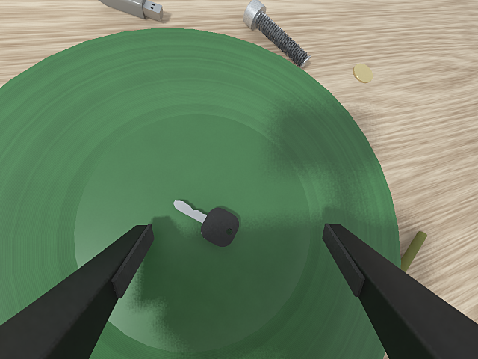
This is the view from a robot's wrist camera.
Q1. Which side would I find the bolt on relative to my fingers, left or right?
A1. right

Q2. Tell me the up/down offset of the bolt relative to the end effector's line of sight in the wrist image. Use cm. Use signs: + is up.
A2. 11.3

Q3. Lining up with the coin — what's the left/right and up/down move for the gripper? Use cm. Positive means right and up.
A3. [11.7, 8.4]

Q4. How far off are the gripper fingertips from the key? Use cm.
A4. 2.0

